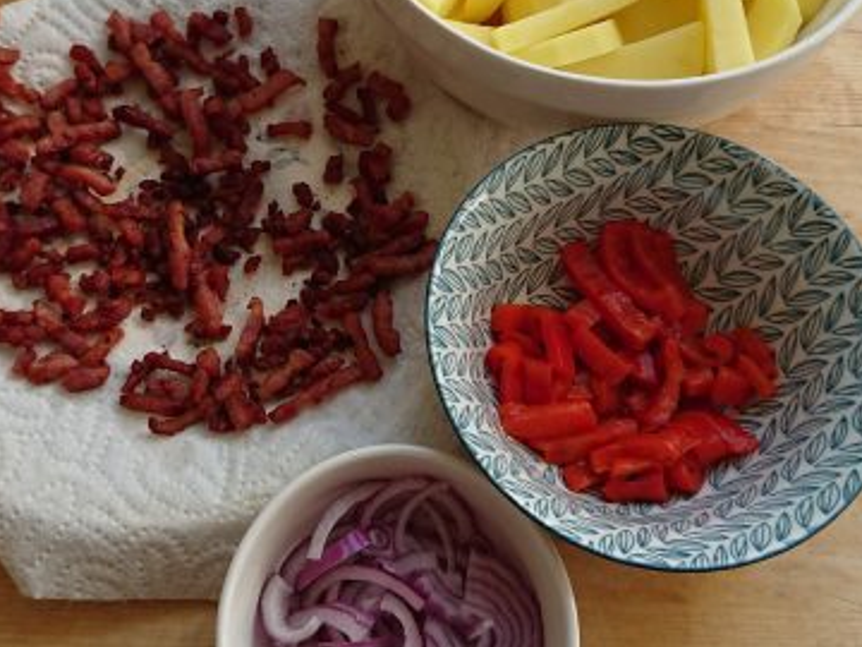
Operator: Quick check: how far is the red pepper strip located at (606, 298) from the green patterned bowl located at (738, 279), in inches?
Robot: around 1.8 inches
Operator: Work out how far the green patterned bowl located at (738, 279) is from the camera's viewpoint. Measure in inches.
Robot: around 23.0 inches
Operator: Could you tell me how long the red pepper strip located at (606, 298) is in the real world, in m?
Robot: around 0.040 metres
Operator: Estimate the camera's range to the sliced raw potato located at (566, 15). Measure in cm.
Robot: around 58.2 centimetres
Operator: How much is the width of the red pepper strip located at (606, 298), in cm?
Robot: around 0.9 centimetres
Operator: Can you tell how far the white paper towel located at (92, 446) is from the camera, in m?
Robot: around 0.581 metres
